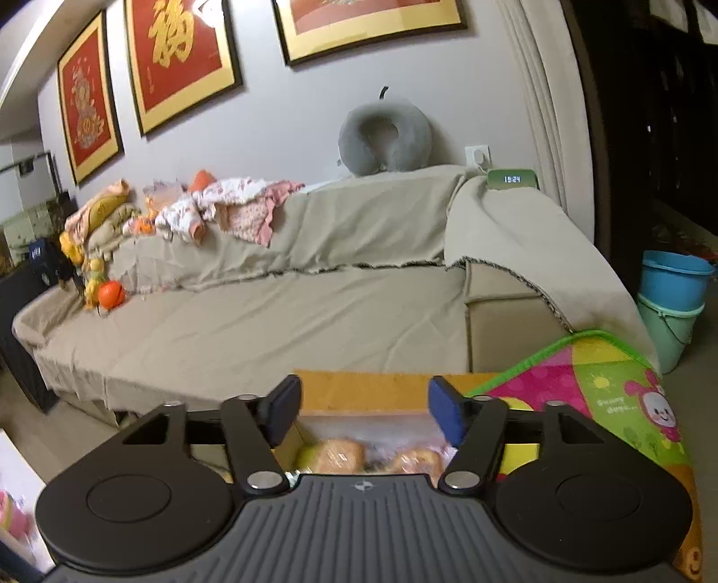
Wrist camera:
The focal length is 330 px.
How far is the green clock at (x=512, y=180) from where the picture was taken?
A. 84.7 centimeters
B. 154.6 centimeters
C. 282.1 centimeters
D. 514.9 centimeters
A
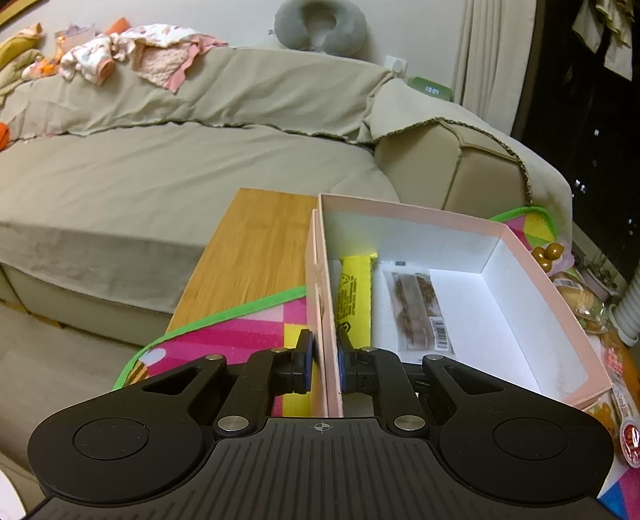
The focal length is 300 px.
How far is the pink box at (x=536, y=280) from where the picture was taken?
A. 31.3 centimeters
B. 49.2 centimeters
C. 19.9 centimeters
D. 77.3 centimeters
C
